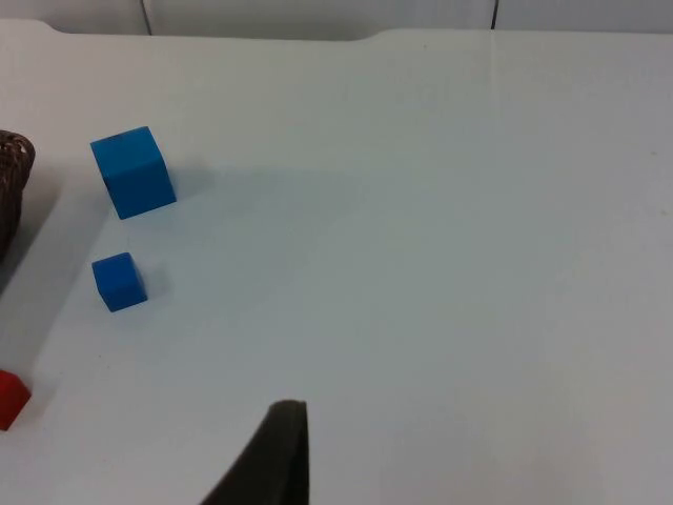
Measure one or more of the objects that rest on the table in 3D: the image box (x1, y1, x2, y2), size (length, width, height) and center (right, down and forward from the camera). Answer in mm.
1. small blue cube: [93, 252, 147, 311]; [30, 29, 28]; [-161, 24, 481] mm

